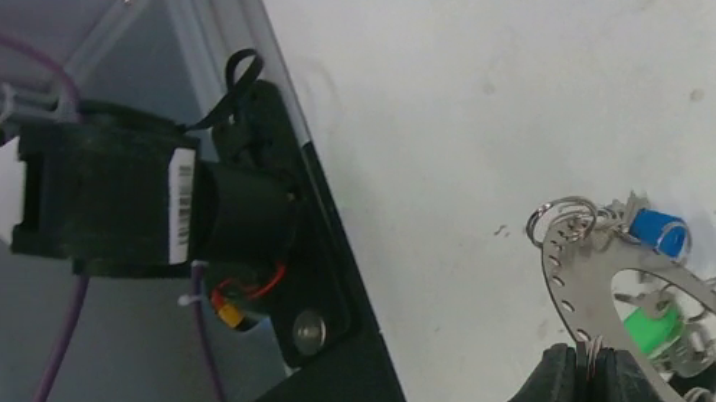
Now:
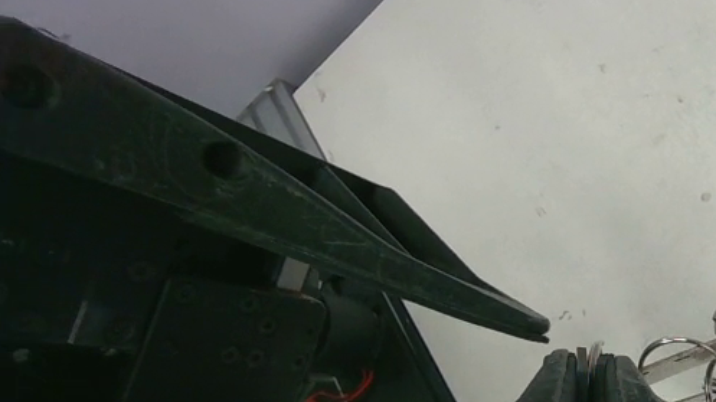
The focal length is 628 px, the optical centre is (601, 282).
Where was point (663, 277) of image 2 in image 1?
[625, 200]
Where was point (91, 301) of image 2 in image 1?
moved
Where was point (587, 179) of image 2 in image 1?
[548, 50]
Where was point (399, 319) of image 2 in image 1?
[322, 204]
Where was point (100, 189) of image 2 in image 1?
moved
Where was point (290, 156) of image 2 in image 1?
moved
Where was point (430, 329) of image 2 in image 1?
[352, 222]
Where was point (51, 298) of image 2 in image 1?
out of view
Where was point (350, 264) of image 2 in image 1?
moved
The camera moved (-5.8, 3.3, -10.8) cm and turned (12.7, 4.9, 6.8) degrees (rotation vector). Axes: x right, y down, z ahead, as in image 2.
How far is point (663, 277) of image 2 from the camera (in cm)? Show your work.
Same point in image 1: (625, 200)
Lens distortion: small
With the camera's turn undone = (625, 200) rotated by (-12.7, -4.9, -6.8) degrees = (570, 341)
Parallax in x = 570 - 663 = -93 px
Pixels from centre = 570 - 601 = -31 px
Depth = (focal length · move right - pixels from centre · move ahead) / parallax = (628 · (-5.8) - (-31) · (-10.8)) / (-93) = (-3642.4 - 334.8) / (-93) = -3977.2 / (-93) = 42.8 cm
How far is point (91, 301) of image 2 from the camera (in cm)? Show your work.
Same point in image 1: it moved, so can't triangulate
Depth by eye ≈ 13.8 cm
